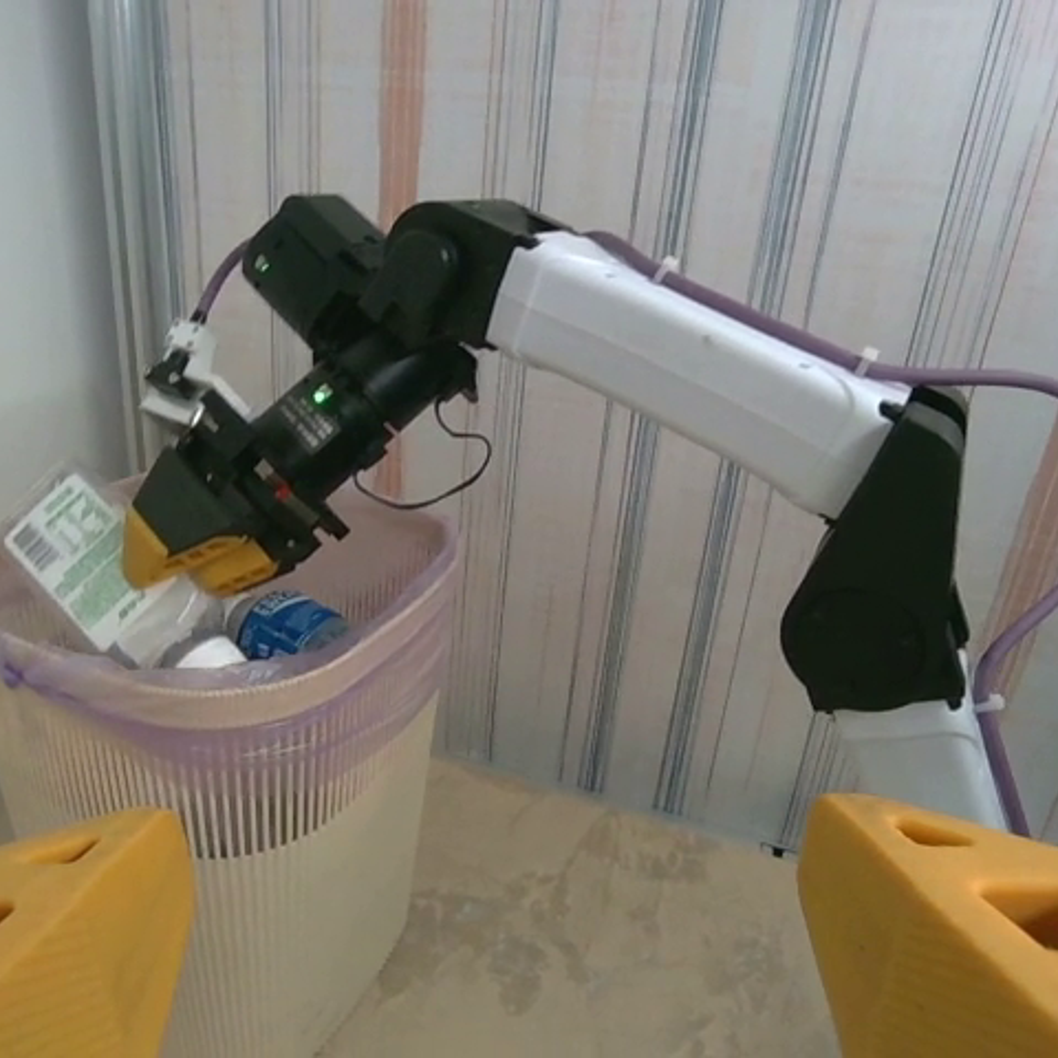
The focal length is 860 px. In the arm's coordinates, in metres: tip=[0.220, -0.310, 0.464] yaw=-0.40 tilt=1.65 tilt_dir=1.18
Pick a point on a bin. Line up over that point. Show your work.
Bin: pixel (292, 776)
Spot straight below the gripper: below the picture
Offset right in the picture ≈ -0.082 m
Offset up in the picture ≈ 0.264 m
Picture right, in the arm's axes = (cos(yaw), sin(yaw)) = (cos(-0.40), sin(-0.40)) = (0.921, -0.389)
Picture up, in the arm's axes = (-sin(yaw), cos(yaw)) = (0.389, 0.921)
Move = offset right * picture right + offset up * picture up = -0.082 * (0.921, -0.389) + 0.264 * (0.389, 0.921) = (0.027, 0.275) m
Target = tip + move = (0.220, -0.310) + (0.027, 0.275) = (0.247, -0.035) m
Length of the move = sqrt(0.027^2 + 0.275^2) = 0.276 m
Lined up already (within 0.02 m)? 0.276 >= 0.02, so no
